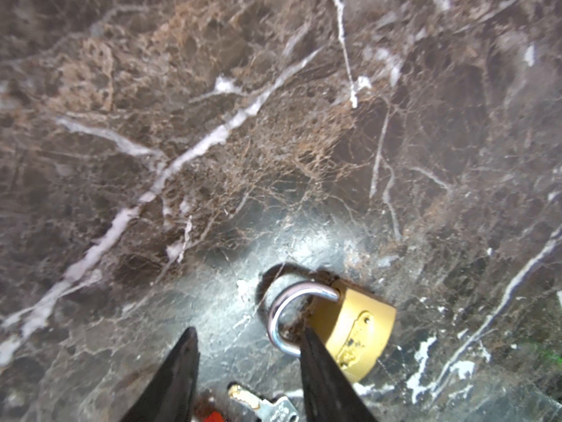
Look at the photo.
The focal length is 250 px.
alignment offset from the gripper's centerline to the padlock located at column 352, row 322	Right by 5.6cm / down by 2.4cm
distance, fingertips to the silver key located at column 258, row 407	7.7cm
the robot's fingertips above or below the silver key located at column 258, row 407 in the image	Above
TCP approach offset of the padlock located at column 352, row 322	2.7cm
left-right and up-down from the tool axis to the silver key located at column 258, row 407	Right by 0.7cm / down by 7.5cm
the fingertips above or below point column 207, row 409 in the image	Above
